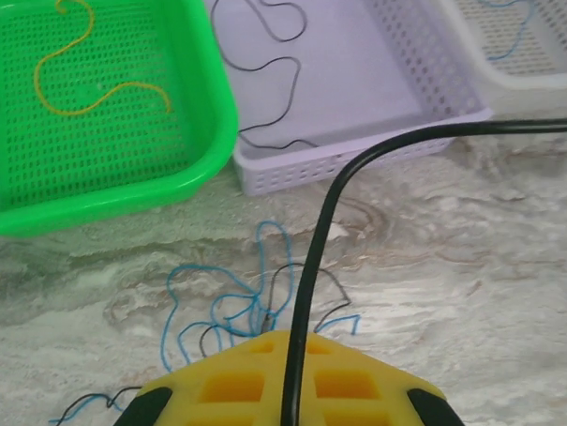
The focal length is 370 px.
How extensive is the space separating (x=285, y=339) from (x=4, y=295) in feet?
1.110

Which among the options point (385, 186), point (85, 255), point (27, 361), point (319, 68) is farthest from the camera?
point (319, 68)

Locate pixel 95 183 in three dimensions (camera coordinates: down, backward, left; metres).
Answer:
(-0.029, -0.360, 0.185)

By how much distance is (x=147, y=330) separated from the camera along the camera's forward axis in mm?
317

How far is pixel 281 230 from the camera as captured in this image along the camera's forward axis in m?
0.365

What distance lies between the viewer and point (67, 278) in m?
0.327

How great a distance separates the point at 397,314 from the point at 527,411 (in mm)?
136

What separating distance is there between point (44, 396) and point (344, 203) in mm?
312

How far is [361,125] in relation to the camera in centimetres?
42.5

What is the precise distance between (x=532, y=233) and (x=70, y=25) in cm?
58.1

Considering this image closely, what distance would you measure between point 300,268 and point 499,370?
20.4 centimetres

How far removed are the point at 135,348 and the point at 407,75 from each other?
1.390 ft

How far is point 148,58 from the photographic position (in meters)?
0.427

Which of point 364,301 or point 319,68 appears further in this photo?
point 319,68

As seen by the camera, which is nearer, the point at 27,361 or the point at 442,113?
the point at 27,361

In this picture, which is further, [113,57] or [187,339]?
[113,57]

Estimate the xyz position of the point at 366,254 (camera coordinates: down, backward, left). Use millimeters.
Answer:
(41, -364, -83)

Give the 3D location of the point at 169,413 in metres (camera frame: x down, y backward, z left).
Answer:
(0.031, -0.057, 0.018)

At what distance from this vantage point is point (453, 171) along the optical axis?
41.4 centimetres

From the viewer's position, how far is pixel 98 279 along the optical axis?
12.97 inches

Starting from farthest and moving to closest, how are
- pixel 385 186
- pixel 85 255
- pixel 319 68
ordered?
pixel 319 68, pixel 385 186, pixel 85 255

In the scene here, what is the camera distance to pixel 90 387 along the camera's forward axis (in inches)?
11.62

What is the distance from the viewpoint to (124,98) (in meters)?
0.402
